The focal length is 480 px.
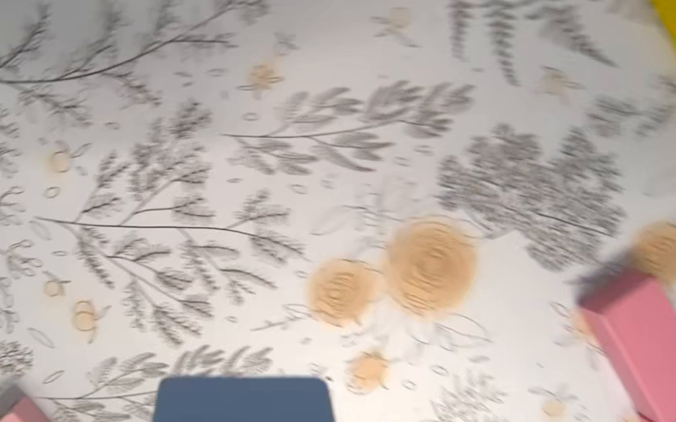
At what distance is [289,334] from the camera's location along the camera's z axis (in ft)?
0.744

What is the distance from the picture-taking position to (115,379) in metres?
0.212

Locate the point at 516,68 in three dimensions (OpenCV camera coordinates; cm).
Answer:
(7.4, -5.8, 23.6)

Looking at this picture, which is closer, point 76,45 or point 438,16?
point 76,45

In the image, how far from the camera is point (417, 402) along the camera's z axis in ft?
0.797

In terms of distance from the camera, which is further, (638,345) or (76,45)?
(638,345)

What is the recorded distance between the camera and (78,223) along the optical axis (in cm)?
20.1

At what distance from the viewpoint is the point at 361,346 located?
234 millimetres

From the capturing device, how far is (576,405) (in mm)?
259

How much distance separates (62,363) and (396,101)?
190 millimetres

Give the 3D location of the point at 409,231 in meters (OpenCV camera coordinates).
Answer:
(0.030, 0.009, 0.233)

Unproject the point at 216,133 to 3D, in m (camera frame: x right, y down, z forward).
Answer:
(-0.055, -0.032, 0.210)

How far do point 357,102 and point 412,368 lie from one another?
119 millimetres

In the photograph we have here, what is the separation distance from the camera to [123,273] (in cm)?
20.7

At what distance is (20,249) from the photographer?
0.644 feet

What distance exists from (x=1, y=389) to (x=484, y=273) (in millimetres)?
232

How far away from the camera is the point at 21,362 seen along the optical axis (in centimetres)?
20.1

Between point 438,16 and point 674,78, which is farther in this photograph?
point 674,78

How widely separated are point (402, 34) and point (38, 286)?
0.194m

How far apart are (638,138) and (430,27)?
0.343ft

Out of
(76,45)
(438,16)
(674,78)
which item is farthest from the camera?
(674,78)

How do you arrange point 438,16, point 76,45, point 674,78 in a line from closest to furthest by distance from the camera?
point 76,45 → point 438,16 → point 674,78
